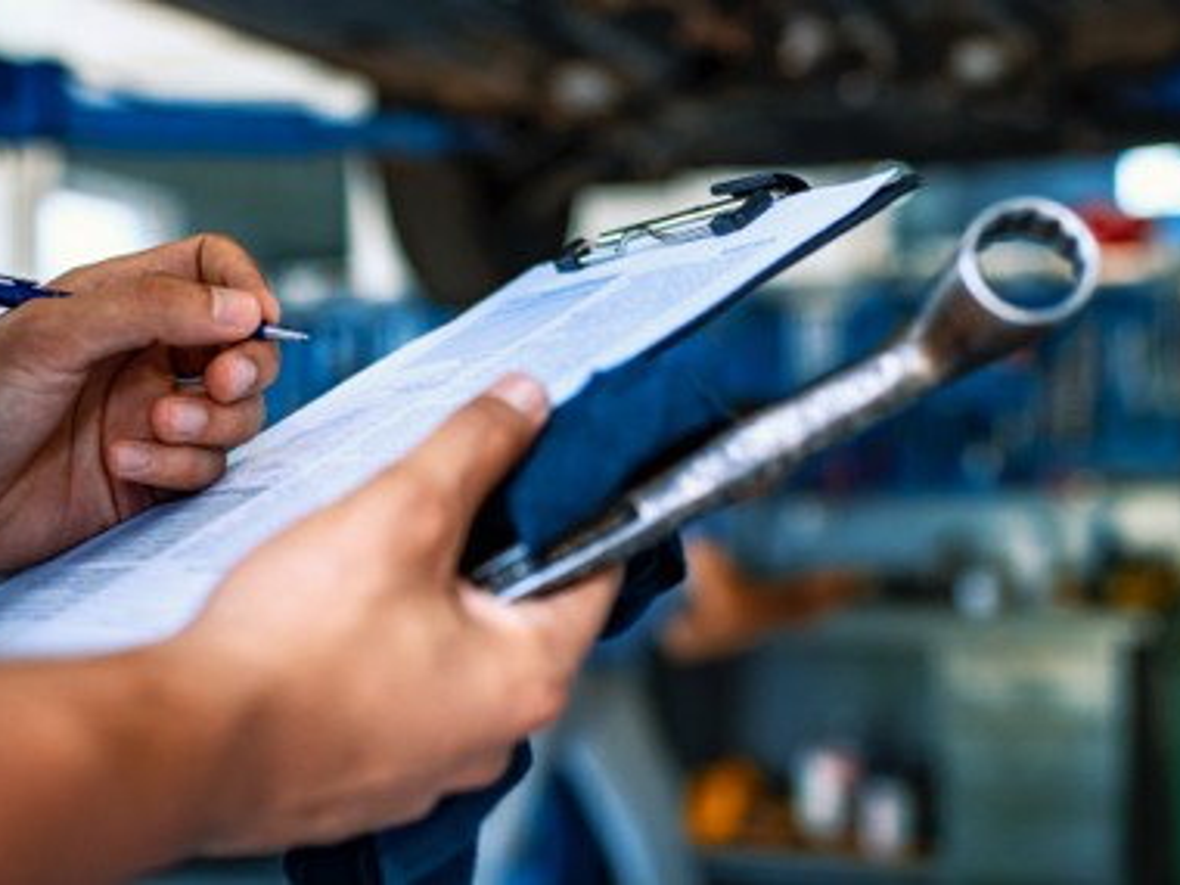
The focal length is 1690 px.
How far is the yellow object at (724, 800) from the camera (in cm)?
635.2
